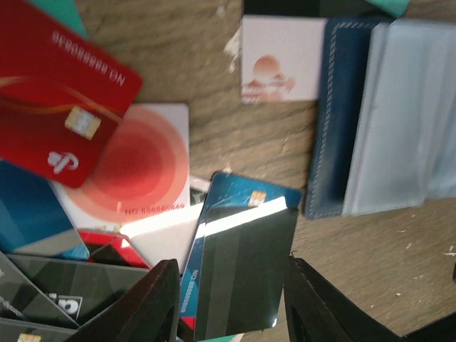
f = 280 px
Turn the image upside down: which of the glossy black card seen at (242, 278) or the red card seen at (57, 107) would now appear higher?
The glossy black card
Reading this image like a line of Arabic text, which would you reach first, the red card seen at (57, 107) or the glossy black card seen at (242, 278)?
The glossy black card
In image coordinates where y increases downward, which object has the smaller y value: the glossy black card seen at (242, 278) or the red card seen at (57, 107)?
The red card
Using a depth slice that isolates whichever of the red card seen at (57, 107) and the glossy black card seen at (242, 278) is nearer, would the slice exclude the glossy black card seen at (242, 278)?
Yes
